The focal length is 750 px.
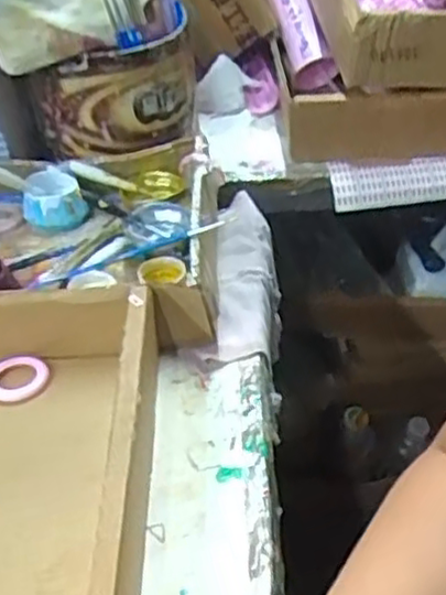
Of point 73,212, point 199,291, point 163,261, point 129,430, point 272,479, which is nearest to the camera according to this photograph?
point 129,430

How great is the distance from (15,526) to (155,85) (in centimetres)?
34.6

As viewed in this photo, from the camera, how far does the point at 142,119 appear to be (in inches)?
24.05

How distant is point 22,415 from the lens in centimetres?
46.5

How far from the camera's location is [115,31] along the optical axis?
0.579 meters

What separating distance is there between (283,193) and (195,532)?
13.96 inches

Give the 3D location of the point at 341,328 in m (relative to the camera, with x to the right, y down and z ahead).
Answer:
(0.139, 0.037, 0.874)

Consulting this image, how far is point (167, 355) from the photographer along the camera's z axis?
19.68 inches

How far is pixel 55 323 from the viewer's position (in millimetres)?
486

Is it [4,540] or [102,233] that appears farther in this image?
[102,233]

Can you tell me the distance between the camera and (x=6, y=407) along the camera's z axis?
469 millimetres

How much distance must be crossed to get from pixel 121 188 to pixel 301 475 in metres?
0.493

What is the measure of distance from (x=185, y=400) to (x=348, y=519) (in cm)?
60.3

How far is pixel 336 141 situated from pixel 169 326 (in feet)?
0.861

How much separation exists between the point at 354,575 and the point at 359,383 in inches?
24.95

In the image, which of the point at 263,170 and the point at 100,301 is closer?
the point at 100,301

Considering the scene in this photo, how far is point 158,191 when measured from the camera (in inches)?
24.70

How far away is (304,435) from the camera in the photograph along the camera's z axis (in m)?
0.942

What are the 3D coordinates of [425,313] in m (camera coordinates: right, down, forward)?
(0.235, 0.018, 0.859)

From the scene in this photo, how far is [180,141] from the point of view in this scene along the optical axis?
621 millimetres

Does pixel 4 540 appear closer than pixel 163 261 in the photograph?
Yes

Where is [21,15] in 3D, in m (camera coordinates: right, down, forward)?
(-0.132, -0.186, 0.558)

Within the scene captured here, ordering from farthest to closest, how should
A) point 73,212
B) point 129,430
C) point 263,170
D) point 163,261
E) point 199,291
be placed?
point 263,170
point 73,212
point 163,261
point 199,291
point 129,430
